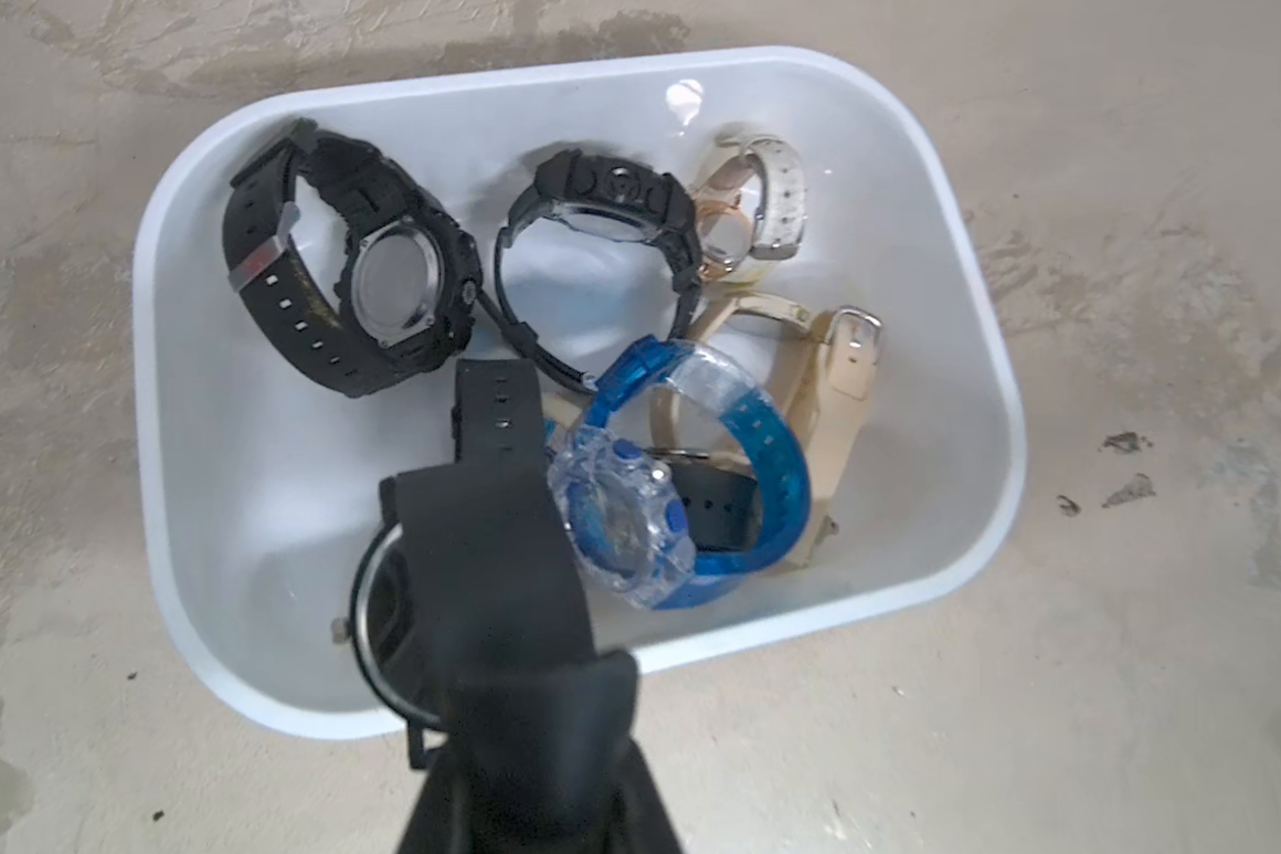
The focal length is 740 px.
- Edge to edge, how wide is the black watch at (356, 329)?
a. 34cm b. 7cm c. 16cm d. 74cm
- b
